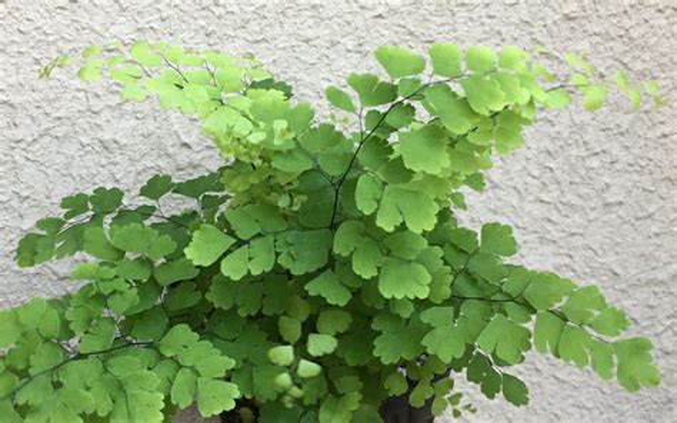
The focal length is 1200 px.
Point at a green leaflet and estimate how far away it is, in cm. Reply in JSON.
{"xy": [207, 245], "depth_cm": 42.2}
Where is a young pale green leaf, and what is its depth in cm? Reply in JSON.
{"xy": [406, 210], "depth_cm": 40.3}
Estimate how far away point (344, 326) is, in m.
0.427
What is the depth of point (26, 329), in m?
0.413
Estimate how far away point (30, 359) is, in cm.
40.6
